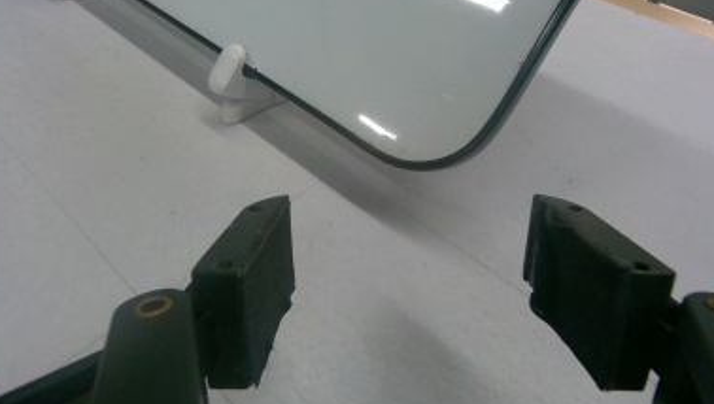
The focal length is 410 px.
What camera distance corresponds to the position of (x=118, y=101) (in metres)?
0.206

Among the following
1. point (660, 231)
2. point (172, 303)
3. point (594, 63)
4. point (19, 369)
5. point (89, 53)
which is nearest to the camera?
point (172, 303)

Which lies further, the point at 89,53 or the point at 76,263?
the point at 89,53

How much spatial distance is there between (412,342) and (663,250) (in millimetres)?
117

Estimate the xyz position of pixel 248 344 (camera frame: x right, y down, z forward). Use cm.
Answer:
(-1.8, 2.4, 7.0)

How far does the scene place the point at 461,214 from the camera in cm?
17.3

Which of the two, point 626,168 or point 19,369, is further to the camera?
point 626,168

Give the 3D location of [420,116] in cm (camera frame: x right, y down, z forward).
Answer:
(2.3, -3.1, 14.8)

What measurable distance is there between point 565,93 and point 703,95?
0.091 meters

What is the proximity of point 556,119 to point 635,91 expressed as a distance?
0.223ft

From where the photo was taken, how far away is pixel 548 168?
0.635ft

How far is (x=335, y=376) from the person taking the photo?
0.421 ft

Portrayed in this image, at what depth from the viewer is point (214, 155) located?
0.186 m

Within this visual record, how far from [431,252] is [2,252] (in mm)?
154

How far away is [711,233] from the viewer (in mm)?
174

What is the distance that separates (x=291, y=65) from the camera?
0.173 m

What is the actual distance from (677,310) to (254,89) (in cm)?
17.7

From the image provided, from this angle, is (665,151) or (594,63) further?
(594,63)

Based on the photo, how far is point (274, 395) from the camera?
0.124 meters

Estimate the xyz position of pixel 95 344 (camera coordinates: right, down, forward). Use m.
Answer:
(-0.081, 0.044, 0.130)

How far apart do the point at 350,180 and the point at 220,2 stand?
103 mm

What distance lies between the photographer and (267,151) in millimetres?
190

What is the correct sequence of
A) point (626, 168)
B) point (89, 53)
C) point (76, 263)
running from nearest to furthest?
point (76, 263), point (626, 168), point (89, 53)
